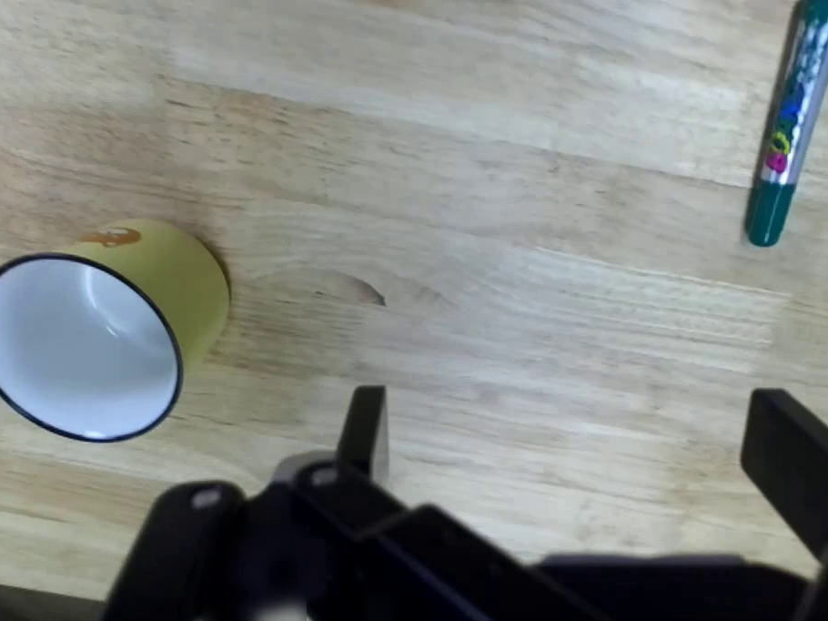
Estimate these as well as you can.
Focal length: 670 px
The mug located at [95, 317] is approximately 5 in in width.
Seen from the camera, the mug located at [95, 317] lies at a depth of 14 in.
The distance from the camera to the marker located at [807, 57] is 12 in.
